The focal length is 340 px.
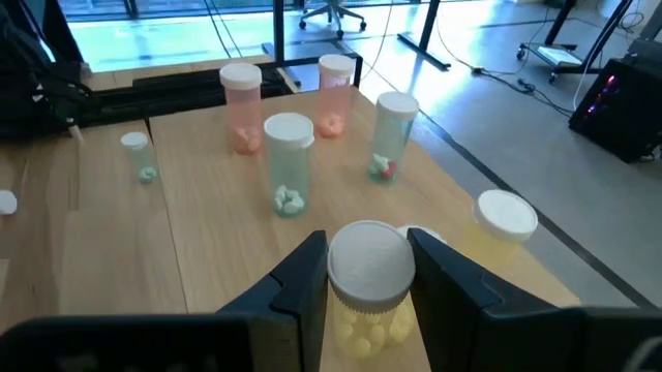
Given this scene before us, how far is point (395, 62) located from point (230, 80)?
9.525 feet

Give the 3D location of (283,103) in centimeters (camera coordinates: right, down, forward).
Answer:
(-5.0, -7.7, 31.2)

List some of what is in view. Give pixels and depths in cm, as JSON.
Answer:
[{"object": "yellow bottle", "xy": [369, 284], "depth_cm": 8.5}]

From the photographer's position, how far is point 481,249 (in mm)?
158

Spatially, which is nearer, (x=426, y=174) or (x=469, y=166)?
(x=426, y=174)

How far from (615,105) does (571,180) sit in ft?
2.05

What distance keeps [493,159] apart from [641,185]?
85.0 cm

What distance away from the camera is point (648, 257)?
153.3 cm

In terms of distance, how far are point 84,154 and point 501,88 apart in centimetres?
289.5

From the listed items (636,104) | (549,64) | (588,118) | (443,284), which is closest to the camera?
(443,284)

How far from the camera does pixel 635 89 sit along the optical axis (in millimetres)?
1952

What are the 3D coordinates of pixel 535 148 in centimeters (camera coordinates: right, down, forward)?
(125.5, -24.1, 211.5)

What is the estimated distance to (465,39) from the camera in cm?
339.1

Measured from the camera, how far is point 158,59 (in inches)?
99.47

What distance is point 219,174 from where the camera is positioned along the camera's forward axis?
236 millimetres

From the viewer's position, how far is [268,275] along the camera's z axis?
0.243 feet

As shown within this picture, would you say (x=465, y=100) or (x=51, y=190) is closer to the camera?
(x=51, y=190)

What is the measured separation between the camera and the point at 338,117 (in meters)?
0.28
